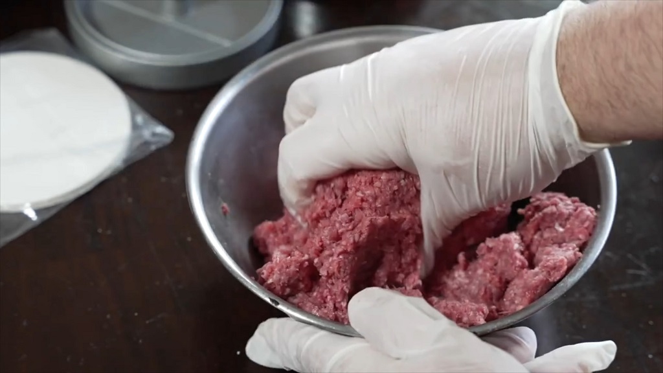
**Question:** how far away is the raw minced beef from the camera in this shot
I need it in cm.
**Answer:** 53.2cm

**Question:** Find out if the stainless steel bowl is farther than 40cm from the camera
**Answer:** yes

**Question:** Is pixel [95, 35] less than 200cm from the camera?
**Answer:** yes

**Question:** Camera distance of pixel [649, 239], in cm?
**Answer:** 61.9cm

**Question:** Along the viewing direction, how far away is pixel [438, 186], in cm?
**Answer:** 51.0cm

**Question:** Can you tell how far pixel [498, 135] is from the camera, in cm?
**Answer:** 48.5cm

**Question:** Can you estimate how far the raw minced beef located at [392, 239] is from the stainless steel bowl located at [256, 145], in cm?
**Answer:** 11.3cm

